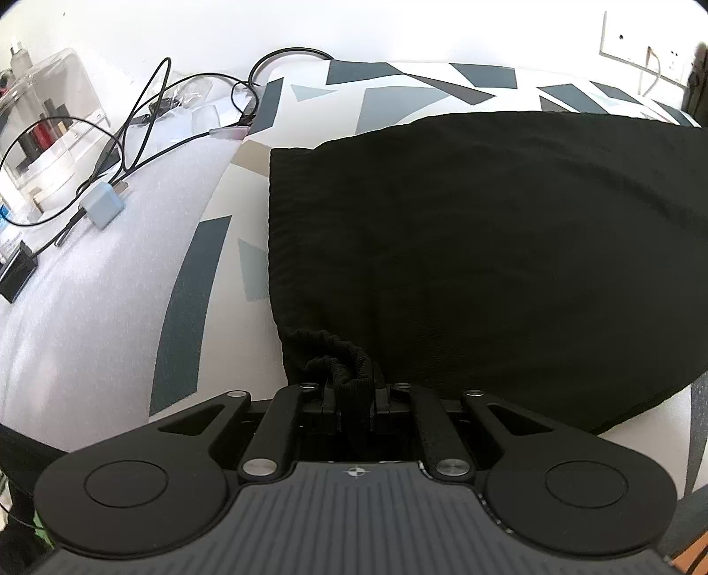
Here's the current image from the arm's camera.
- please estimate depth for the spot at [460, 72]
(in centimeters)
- It's 38.0 centimeters away.
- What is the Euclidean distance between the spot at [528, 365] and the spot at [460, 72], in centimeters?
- Close to 43.0 centimeters.
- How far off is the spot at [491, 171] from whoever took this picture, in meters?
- Looks like 0.225 meters.
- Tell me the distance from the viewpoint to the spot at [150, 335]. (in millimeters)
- 177 millimeters, roughly.
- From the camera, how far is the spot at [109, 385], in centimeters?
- Depth: 15.7 centimeters.
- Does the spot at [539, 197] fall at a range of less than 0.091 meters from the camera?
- no
